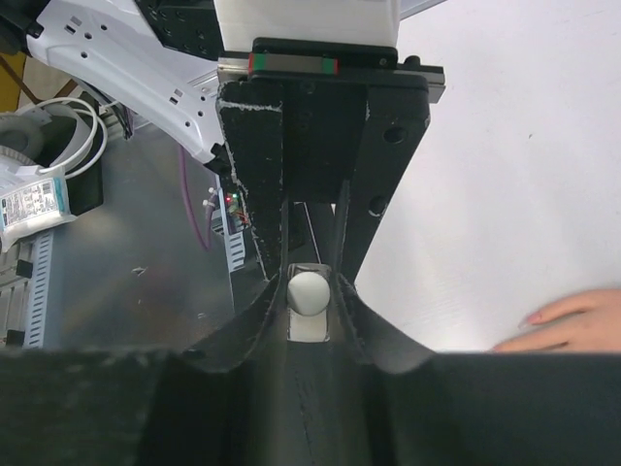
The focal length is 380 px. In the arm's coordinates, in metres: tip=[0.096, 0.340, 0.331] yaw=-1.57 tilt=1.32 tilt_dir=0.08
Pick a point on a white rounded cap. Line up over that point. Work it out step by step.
White rounded cap: pixel (309, 288)
Going straight down, the gripper lands at: (308, 282)
Gap right in the image: about 0.005 m
Gap up in the image: about -0.007 m
Image right, in the arm's axes = (cos(yaw), sin(yaw)) = (cos(-1.57), sin(-1.57)) = (0.001, -1.000)
Image up, in the arm's axes = (-sin(yaw), cos(yaw)) = (1.000, 0.001)
Move = gap right * image right + gap up * image up = 0.005 * (0.001, -1.000) + (-0.007) * (1.000, 0.001) = (-0.007, -0.005) m
New position = tip + move = (0.096, 0.340) + (-0.007, -0.005) = (0.089, 0.335) m
Length of the move = sqrt((-0.007)^2 + (-0.005)^2) = 0.009 m
Lined up already (within 0.02 m)? 0.009 < 0.02, so yes
